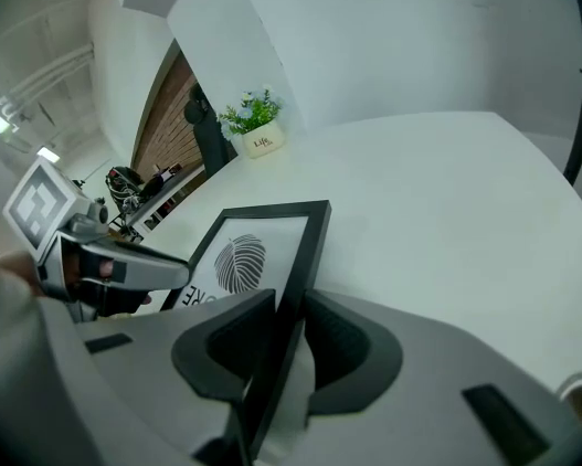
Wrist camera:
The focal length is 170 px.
Which is nearer to the camera, would you say: the spot at pixel (320, 104) or the spot at pixel (266, 201)? Answer: The spot at pixel (266, 201).
Which sits closer to the camera, the spot at pixel (317, 117) or the spot at pixel (166, 152), in this frame? Answer: The spot at pixel (317, 117).
Is the spot at pixel (353, 202) at a shallower depth than the spot at pixel (278, 106)? Answer: Yes.
